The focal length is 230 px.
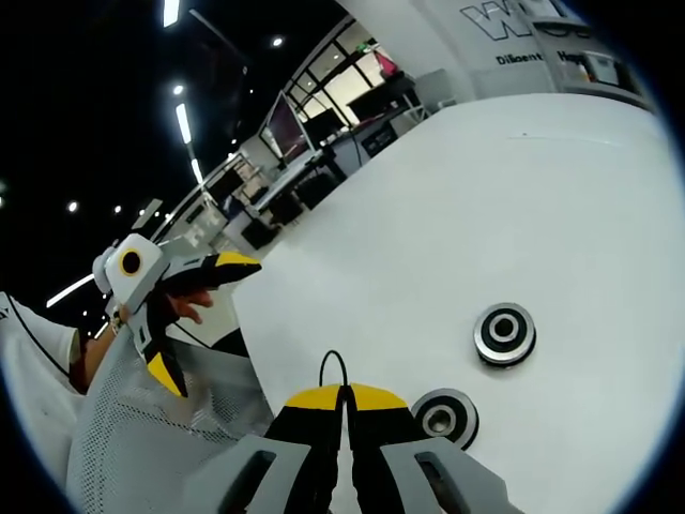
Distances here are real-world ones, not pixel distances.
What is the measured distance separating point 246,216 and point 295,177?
3265mm

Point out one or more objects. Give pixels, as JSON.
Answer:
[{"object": "ring", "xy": [331, 353]}]

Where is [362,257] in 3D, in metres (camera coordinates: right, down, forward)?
(0.022, -0.020, 0.288)

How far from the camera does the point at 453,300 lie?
167 millimetres

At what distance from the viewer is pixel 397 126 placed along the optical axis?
1.887m

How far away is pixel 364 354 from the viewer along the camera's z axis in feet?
0.594

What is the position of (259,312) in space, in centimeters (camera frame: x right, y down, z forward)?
(-14.1, 6.4, 35.0)

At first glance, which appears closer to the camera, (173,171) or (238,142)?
(173,171)

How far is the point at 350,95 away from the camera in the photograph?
2.938 metres

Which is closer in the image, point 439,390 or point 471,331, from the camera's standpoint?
point 439,390

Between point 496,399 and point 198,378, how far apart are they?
29.5 centimetres

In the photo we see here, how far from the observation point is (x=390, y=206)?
0.346 meters

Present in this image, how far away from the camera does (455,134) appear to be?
0.438m

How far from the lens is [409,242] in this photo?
0.253 metres

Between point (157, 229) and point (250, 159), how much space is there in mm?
2934

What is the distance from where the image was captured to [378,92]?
7.613ft

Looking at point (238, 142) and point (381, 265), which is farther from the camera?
point (238, 142)

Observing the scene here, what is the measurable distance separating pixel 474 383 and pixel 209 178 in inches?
236.11
